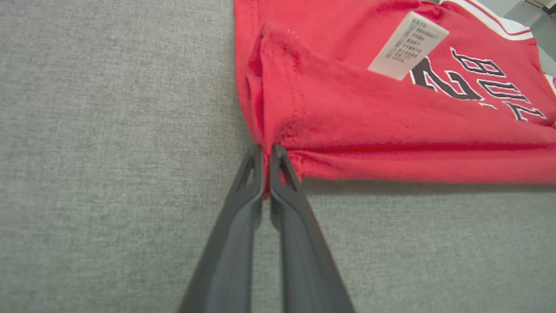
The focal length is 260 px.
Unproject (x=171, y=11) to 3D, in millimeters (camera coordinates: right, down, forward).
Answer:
(-67, -92, 153)

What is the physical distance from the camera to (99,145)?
4.21 inches

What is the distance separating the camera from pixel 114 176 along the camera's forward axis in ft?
0.344

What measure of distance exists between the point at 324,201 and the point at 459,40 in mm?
260

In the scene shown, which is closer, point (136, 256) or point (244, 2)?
point (136, 256)

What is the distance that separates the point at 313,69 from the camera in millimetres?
151

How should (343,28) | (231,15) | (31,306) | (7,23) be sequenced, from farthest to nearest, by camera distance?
(343,28) → (231,15) → (7,23) → (31,306)

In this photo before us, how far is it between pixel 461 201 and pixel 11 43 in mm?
268

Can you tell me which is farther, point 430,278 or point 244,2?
point 244,2

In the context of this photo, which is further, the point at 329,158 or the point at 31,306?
the point at 329,158

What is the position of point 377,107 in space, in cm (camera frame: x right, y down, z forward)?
(6.1, -3.1, 16.3)

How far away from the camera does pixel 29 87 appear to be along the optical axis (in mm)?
105

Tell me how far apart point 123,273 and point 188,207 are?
34 millimetres

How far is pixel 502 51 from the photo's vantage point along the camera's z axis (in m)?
0.299

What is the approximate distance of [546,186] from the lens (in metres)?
0.216

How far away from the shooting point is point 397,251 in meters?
0.143

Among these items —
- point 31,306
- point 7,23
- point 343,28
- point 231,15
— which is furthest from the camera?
point 343,28

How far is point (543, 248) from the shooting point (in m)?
0.185

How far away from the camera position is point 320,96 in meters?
0.143

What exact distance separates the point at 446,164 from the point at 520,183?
80 millimetres

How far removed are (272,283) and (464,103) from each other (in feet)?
0.610

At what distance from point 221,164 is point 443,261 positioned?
133 mm

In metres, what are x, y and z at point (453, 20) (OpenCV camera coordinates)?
(0.196, -0.152, 0.287)
